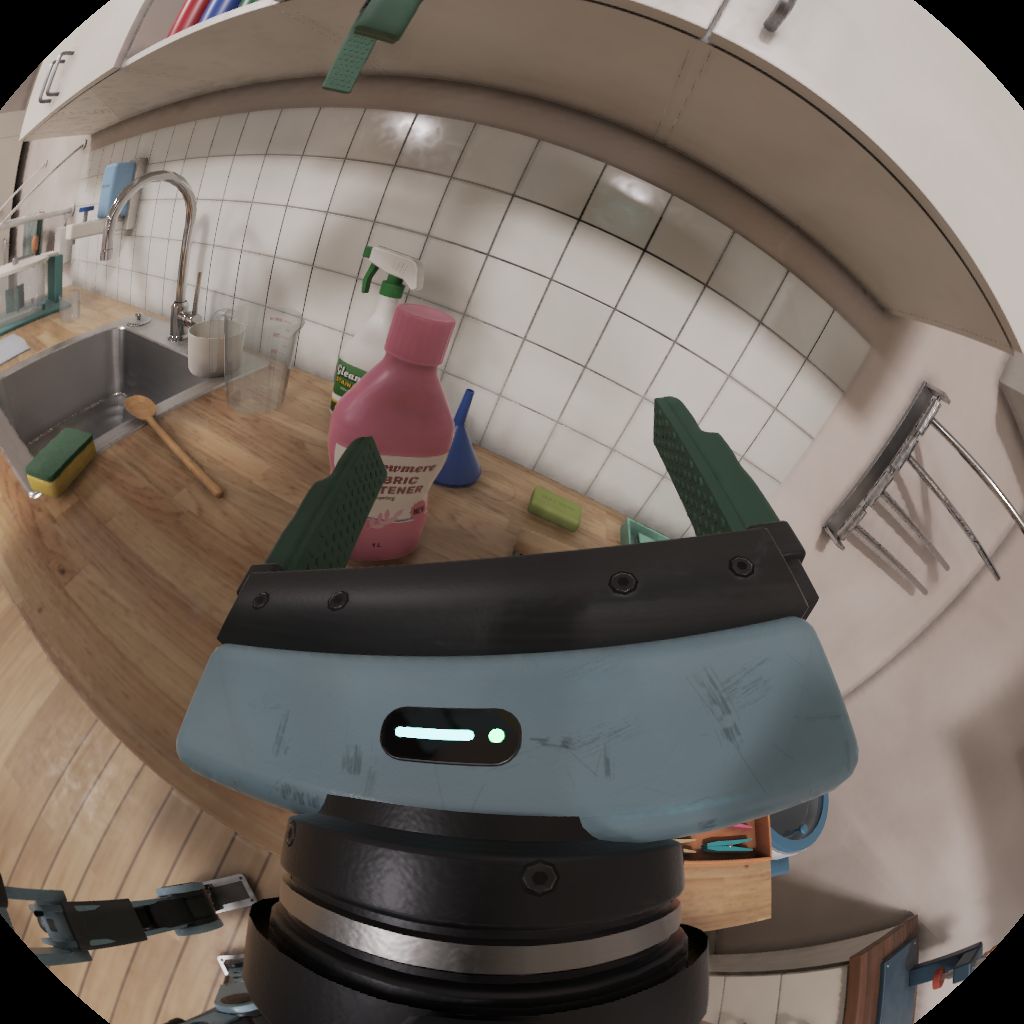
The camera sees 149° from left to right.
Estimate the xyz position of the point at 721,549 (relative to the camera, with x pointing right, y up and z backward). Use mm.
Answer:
(36, -6, -61)

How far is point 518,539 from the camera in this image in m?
0.462

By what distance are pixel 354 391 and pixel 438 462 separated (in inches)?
3.86

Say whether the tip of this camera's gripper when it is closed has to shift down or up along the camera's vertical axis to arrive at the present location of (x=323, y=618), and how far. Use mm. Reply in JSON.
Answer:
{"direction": "down", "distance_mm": 49}

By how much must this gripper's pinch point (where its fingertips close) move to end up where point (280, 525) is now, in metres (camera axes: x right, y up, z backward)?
(-0.250, -0.044, -0.224)

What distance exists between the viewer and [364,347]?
1.601 feet

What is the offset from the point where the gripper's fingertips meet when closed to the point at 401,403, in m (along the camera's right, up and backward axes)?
(-0.086, 0.055, -0.140)

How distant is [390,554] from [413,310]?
24.2 cm

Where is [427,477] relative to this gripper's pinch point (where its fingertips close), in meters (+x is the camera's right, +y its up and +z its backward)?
(-0.076, 0.002, -0.199)

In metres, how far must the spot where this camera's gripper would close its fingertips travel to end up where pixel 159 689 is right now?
0.328

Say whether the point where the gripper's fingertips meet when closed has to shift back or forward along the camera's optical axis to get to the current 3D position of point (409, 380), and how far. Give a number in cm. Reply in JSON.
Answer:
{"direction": "forward", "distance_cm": 13.0}

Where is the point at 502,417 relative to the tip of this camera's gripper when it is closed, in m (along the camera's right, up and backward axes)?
(-0.015, 0.123, -0.474)

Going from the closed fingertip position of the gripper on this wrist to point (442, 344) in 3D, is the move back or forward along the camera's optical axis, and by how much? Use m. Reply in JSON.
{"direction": "forward", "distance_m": 0.123}

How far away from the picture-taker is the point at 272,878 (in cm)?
54.9

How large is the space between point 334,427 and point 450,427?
9.9 cm

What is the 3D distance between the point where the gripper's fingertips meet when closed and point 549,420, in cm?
47.9

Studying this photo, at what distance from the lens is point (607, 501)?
668 millimetres

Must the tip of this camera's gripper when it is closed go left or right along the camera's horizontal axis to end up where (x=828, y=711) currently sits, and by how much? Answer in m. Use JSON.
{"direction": "right", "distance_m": 0.042}

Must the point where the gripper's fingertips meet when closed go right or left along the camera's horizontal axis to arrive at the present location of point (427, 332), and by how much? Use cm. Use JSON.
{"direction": "left", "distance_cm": 6.1}

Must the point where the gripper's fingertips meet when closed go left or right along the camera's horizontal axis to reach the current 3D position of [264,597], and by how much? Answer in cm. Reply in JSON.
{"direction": "left", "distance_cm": 5.1}
